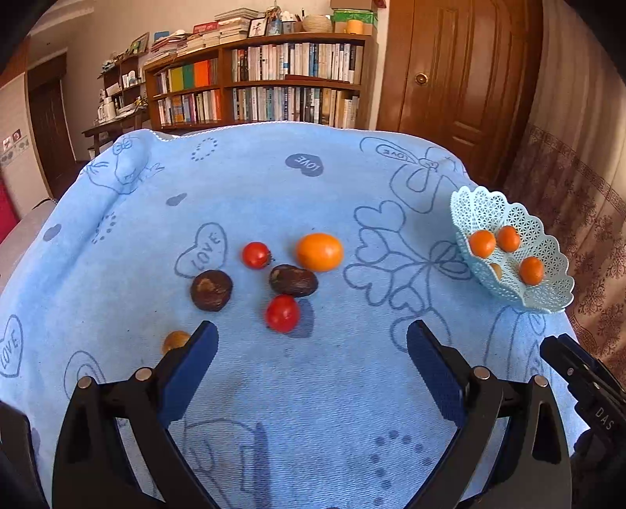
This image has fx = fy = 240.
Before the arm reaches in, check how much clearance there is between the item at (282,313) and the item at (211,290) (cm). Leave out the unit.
3.7
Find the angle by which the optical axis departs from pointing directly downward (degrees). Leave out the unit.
42
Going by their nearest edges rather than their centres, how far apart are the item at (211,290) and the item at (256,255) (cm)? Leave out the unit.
2.7
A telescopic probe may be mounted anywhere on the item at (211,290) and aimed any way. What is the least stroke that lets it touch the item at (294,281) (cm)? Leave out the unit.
3.4
